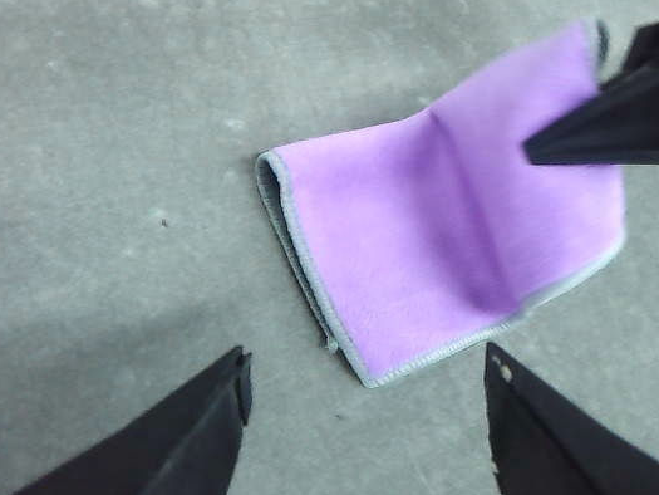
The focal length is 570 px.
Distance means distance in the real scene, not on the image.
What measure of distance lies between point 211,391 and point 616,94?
7.48 inches

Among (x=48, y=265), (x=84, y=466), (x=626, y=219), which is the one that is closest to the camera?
(x=84, y=466)

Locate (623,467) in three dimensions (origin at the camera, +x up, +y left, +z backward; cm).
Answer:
(-3.1, -4.2, -8.0)

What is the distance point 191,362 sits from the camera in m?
0.258

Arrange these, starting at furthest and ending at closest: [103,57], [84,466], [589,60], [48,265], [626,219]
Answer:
[626,219] → [103,57] → [48,265] → [589,60] → [84,466]

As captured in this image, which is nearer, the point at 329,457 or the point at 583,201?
the point at 583,201

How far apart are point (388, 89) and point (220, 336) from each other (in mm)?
190

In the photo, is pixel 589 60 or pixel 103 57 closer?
pixel 589 60

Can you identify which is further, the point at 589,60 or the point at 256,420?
the point at 256,420

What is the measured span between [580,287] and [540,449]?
279 millimetres

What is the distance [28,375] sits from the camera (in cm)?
23.7

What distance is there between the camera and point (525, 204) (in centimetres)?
24.6

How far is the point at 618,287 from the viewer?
35.5 cm

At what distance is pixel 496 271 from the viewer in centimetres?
27.8

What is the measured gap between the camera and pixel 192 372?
10.10 inches

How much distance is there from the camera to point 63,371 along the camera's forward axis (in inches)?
9.51

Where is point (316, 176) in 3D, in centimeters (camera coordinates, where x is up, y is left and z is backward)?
(3.6, 0.6, -28.5)

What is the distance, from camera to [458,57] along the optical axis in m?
0.391

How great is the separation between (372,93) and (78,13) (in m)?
0.168

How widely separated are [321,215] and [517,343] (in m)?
0.133

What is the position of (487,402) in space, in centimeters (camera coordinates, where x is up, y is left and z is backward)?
(-3.3, -3.4, -12.2)

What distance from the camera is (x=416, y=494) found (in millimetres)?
266

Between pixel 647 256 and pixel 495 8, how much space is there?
21.6 centimetres
